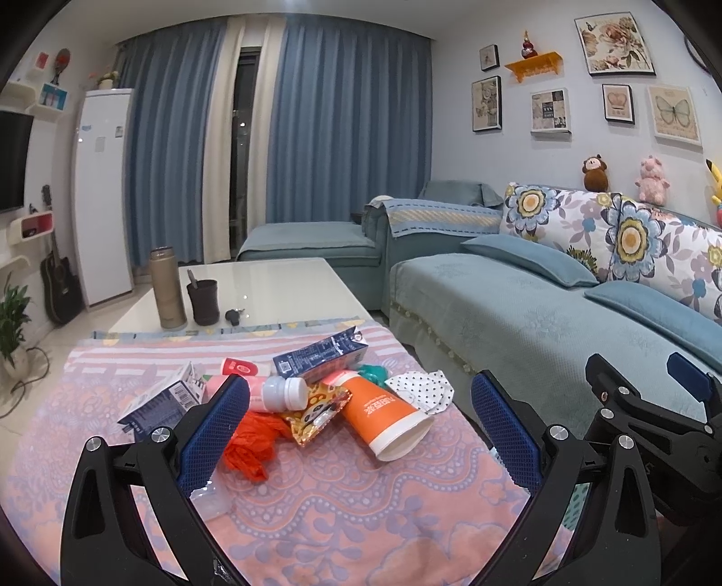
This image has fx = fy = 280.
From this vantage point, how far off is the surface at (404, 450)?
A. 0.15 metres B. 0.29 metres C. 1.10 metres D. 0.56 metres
B.
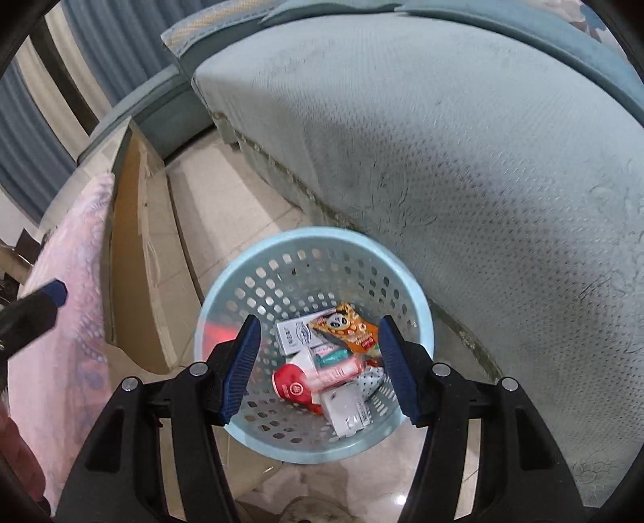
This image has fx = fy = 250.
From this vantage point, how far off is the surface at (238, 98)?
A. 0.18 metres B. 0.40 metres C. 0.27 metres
B.
